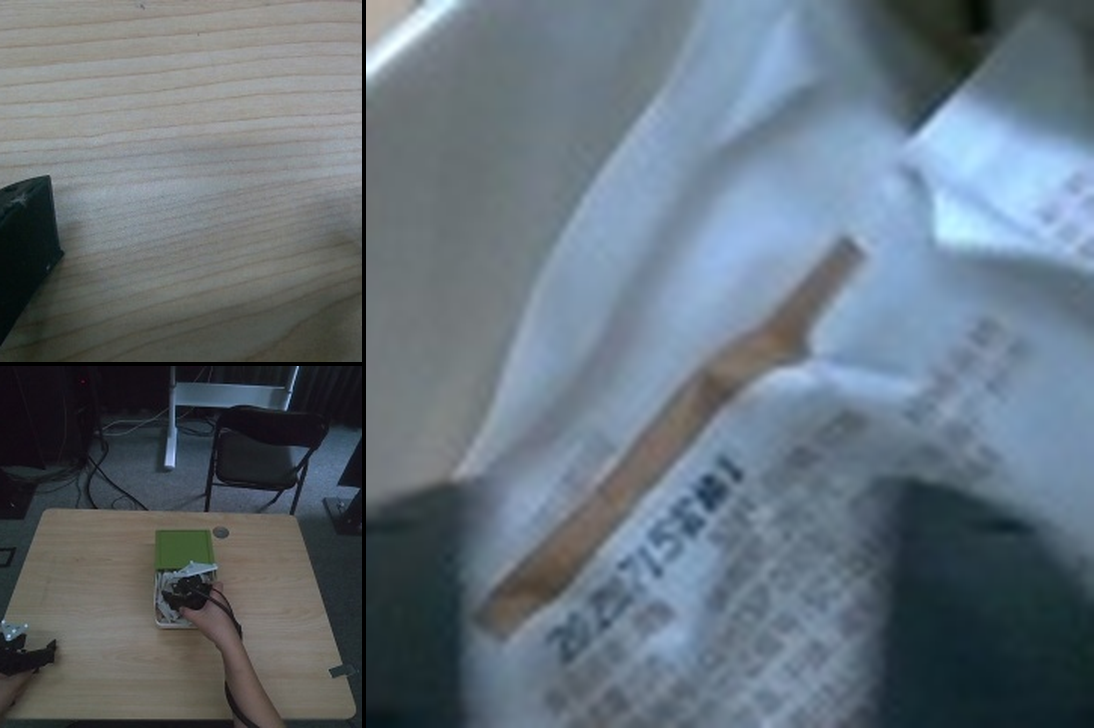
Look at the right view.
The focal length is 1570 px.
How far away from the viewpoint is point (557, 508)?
98 millimetres

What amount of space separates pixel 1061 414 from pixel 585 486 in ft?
0.100

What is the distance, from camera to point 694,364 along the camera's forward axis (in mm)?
100

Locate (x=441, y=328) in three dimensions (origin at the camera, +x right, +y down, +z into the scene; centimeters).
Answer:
(-1.9, -0.2, 10.0)

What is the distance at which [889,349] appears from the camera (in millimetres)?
102

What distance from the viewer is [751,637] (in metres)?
0.096

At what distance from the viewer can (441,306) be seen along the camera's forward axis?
109 millimetres

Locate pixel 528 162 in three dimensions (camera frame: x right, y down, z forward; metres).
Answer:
(-0.015, -0.014, 0.112)

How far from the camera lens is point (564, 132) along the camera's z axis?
0.114m

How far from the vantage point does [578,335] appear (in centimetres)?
10.2

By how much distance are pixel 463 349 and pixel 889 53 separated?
0.035 m

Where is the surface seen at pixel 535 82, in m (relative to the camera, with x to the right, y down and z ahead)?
(-0.014, -0.019, 0.109)

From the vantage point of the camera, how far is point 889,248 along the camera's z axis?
0.334 ft

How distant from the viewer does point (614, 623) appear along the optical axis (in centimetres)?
9.5
